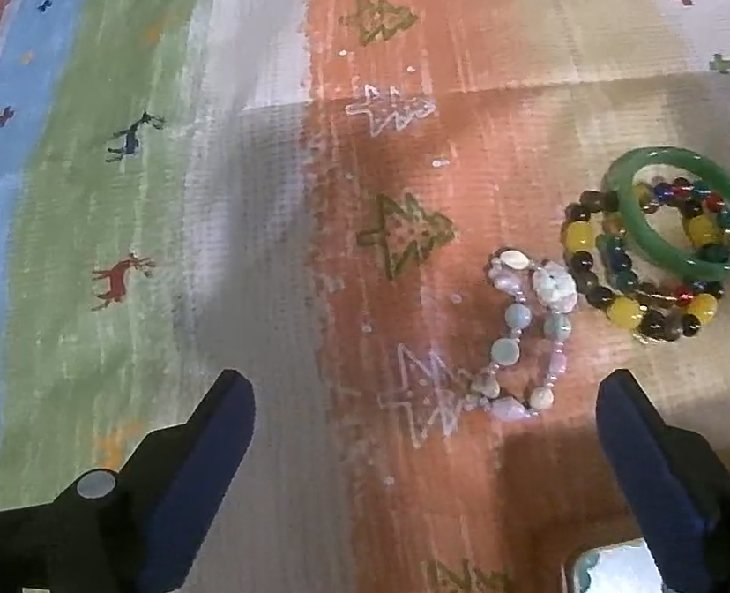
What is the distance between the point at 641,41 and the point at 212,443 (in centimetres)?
28.8

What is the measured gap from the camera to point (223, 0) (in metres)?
0.296

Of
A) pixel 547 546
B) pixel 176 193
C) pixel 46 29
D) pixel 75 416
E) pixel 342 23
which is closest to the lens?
pixel 547 546

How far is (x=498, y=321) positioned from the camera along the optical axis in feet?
0.696

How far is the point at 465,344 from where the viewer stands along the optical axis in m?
0.210

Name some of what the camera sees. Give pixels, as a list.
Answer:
- green bangle (682, 209)
- multicoloured bead bracelet (644, 279)
- pale pearl bracelet (525, 333)

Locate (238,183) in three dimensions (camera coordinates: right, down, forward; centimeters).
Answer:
(-6.1, -5.3, 24.9)

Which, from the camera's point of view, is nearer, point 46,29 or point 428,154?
point 428,154

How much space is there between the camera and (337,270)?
22.8cm

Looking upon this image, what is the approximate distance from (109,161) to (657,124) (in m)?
0.289

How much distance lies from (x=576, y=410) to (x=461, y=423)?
0.045 m

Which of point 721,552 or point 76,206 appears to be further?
point 76,206

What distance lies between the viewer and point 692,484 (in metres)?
0.072

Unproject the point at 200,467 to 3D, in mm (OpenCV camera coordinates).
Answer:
(-30, 31, 92)

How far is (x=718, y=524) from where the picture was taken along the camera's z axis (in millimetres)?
64

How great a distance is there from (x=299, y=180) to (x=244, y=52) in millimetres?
96

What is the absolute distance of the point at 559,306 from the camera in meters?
0.208

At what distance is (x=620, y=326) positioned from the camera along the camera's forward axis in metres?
0.204
